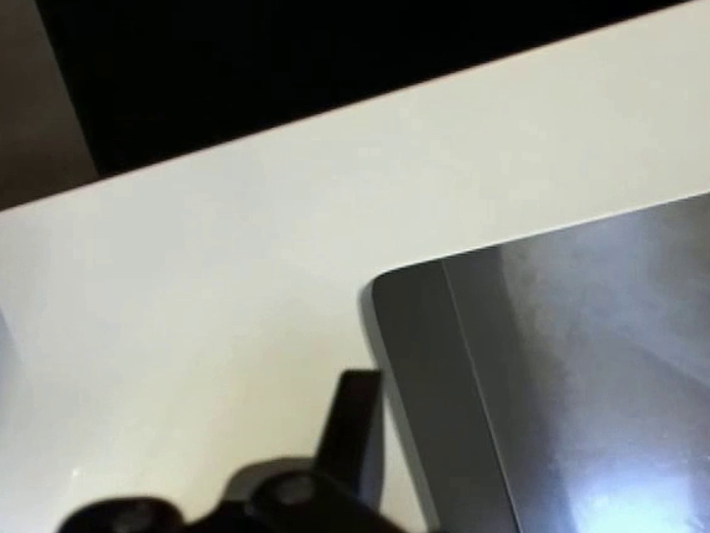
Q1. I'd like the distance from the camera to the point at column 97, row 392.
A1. 523 mm

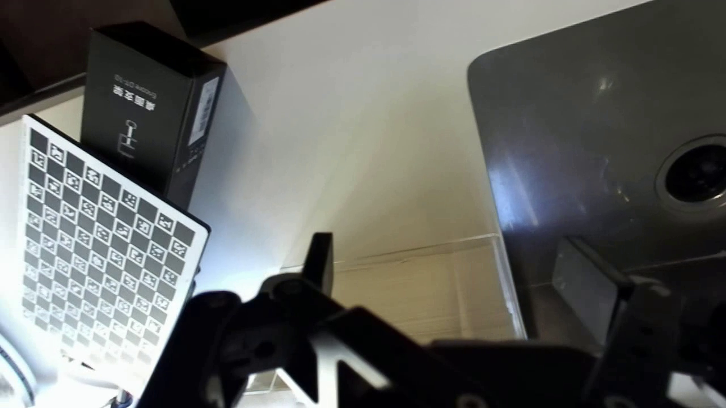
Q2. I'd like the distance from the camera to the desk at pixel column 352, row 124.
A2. 405 mm

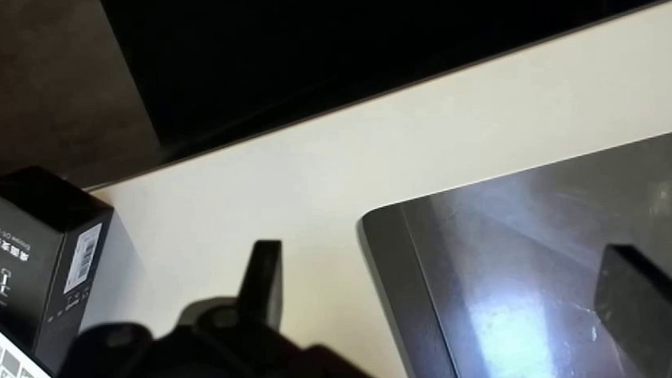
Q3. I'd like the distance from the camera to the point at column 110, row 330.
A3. 106 mm

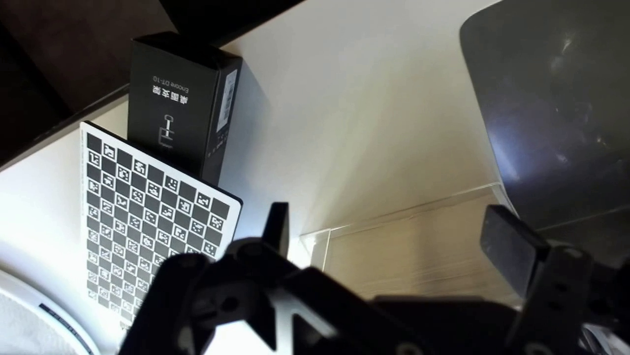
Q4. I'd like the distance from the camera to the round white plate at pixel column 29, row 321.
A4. 611 mm

